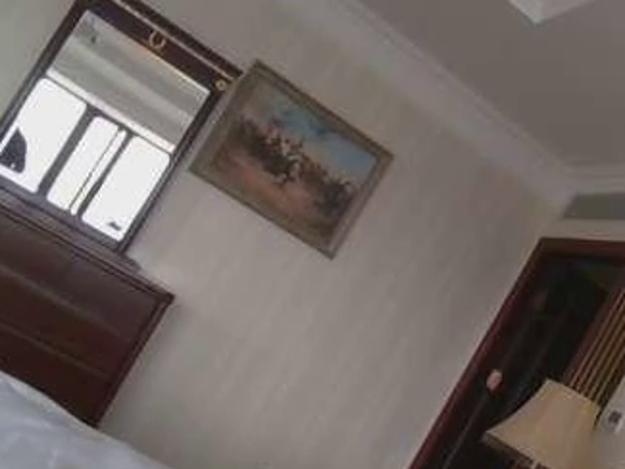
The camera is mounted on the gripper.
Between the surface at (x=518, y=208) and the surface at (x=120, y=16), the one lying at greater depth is the surface at (x=518, y=208).
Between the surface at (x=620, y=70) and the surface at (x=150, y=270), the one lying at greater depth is the surface at (x=150, y=270).
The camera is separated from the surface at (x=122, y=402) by 350 centimetres.
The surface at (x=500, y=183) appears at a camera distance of 396 centimetres.
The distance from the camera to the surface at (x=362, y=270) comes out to 378 centimetres.
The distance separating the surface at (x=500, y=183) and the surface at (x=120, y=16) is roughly 198 centimetres.
